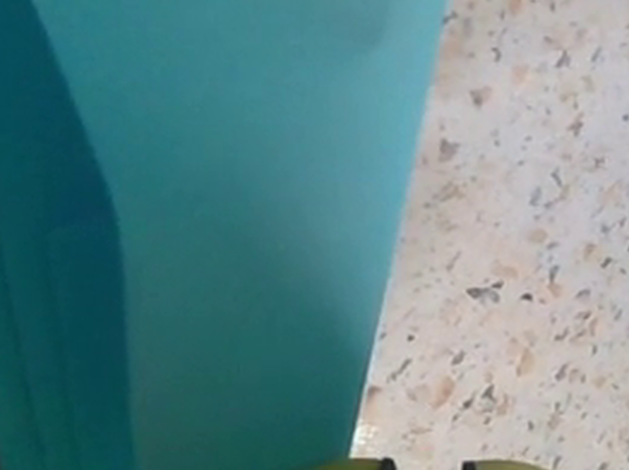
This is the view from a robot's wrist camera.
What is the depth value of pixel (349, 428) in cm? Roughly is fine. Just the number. 10
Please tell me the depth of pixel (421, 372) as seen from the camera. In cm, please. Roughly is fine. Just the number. 12
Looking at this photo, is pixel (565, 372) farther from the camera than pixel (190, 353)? Yes.
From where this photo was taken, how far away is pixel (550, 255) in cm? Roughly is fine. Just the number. 13
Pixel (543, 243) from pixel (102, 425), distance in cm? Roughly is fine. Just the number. 6
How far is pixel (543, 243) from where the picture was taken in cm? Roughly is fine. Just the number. 12
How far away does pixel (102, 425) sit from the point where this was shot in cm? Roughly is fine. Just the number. 9
